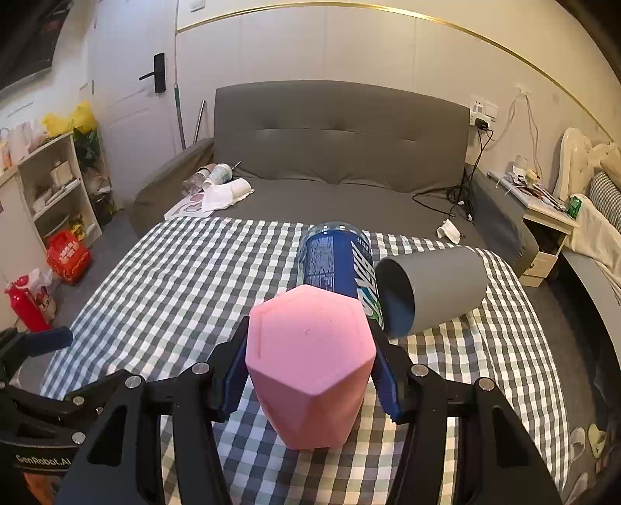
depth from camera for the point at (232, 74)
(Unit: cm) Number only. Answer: 86.4
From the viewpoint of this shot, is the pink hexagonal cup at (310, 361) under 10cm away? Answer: yes
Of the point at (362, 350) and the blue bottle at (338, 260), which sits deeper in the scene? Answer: blue bottle at (338, 260)
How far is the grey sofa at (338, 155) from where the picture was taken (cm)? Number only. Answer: 94.2
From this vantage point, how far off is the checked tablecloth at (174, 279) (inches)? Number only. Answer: 10.0
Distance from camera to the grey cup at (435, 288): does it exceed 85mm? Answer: yes
